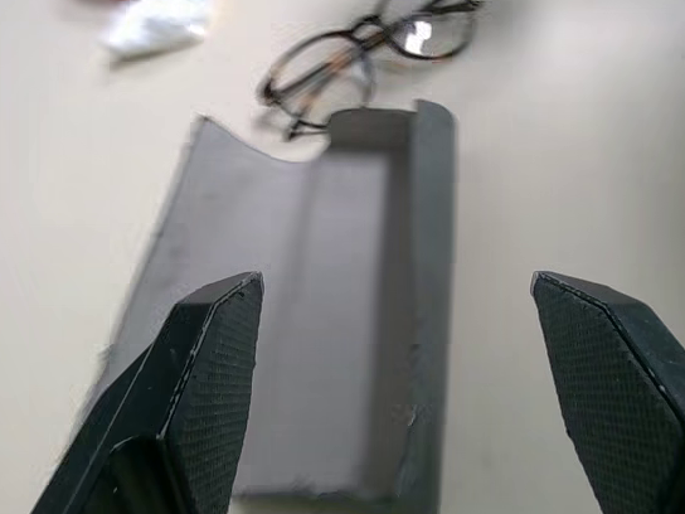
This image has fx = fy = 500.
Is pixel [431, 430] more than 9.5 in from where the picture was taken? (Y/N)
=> N.
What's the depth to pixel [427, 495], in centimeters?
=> The camera is 12.5 cm from pixel [427, 495].
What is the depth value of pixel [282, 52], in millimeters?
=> Roughly 295 mm from the viewpoint.
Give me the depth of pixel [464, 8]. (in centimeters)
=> 27.0 cm from the camera.
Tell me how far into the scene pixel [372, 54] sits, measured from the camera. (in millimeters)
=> Roughly 270 mm.
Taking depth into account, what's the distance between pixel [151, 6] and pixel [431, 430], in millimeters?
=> The distance is about 328 mm.
